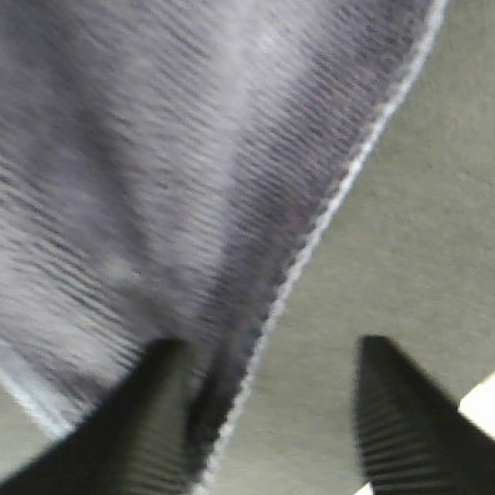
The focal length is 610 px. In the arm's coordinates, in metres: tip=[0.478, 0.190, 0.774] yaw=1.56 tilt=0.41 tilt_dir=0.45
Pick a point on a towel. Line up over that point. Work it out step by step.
Towel: at (124, 137)
Going straight down, the gripper lands at: (237, 242)
Gap right in the image ≈ -0.023 m
Gap up in the image ≈ 0.035 m
Image right, in the arm's axes = (cos(yaw), sin(yaw)) = (cos(1.56), sin(1.56)) = (0.011, 1.000)
Image up, in the arm's axes = (-sin(yaw), cos(yaw)) = (-1.000, 0.011)
Move = gap right * image right + gap up * image up = -0.023 * (0.011, 1.000) + 0.035 * (-1.000, 0.011) = (-0.035, -0.023) m
Goal = tip + move = (0.478, 0.190) + (-0.035, -0.023) = (0.443, 0.167) m
Length of the move = sqrt((-0.035)^2 + (-0.023)^2) = 0.042 m
Lined up already (within 0.02 m)? 0.042 >= 0.02, so no
